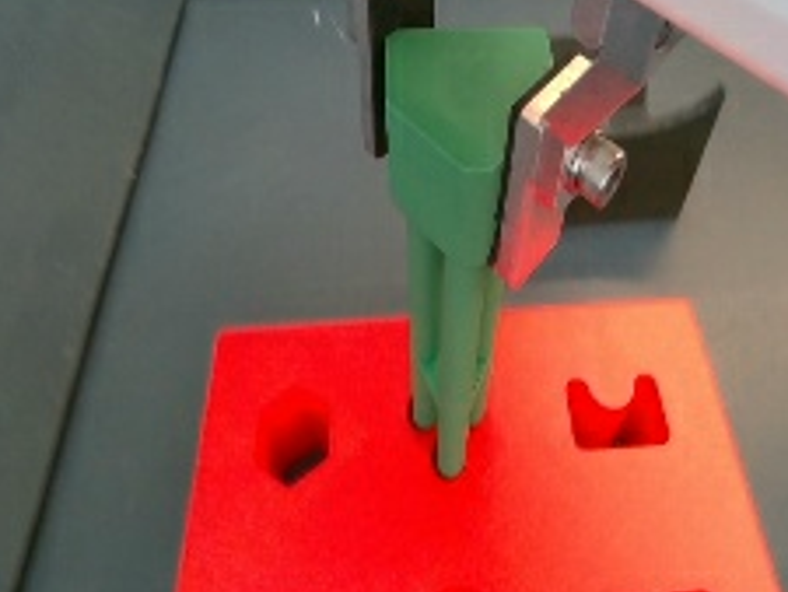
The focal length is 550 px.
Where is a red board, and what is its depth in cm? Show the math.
Pixel: (614, 558)
Edges: (190, 520), (754, 520)
Apparent size = 754 - 190 = 564 px
Physical size ≈ 22.6 cm
Distance = focal length × physical size / apparent size = 550 × 22.6 / 564 = 22.0 cm
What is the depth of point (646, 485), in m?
0.224
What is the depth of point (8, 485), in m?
0.260
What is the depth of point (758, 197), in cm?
36.4
